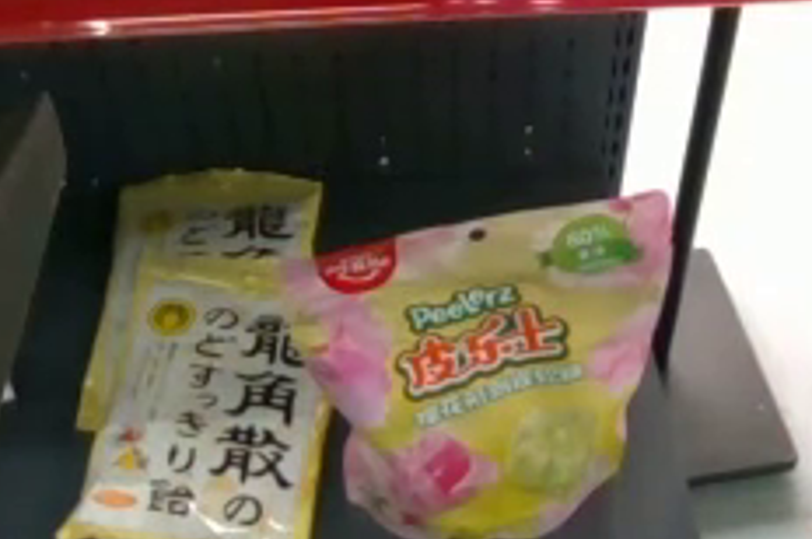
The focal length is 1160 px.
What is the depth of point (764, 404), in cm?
130.6
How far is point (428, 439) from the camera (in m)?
0.56
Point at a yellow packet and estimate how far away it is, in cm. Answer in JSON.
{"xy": [208, 442], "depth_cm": 63.6}
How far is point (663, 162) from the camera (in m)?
1.62
